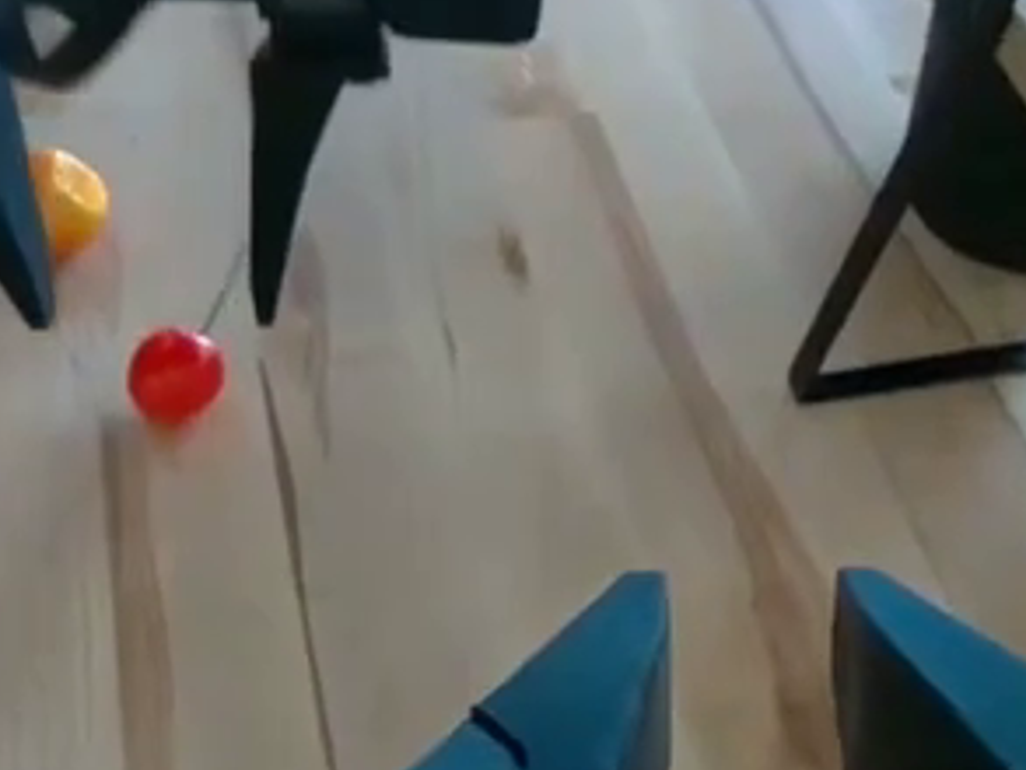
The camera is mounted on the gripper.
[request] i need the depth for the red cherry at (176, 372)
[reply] I'd say 30.3 cm.
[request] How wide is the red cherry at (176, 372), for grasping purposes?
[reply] It measures about 2.4 cm.
